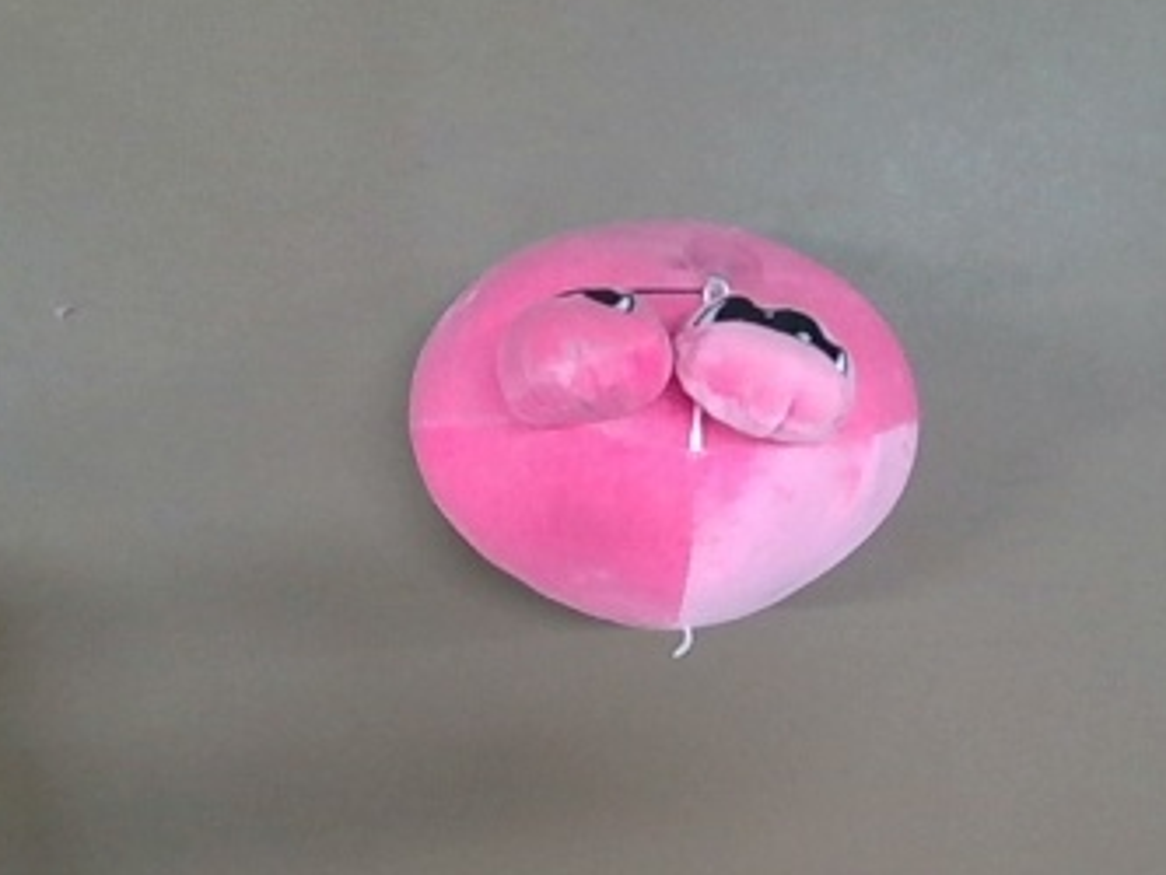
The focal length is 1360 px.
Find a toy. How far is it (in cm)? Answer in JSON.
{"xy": [674, 463], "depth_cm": 43.8}
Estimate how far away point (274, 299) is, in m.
0.573
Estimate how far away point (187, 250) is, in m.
0.570
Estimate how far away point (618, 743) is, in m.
0.608
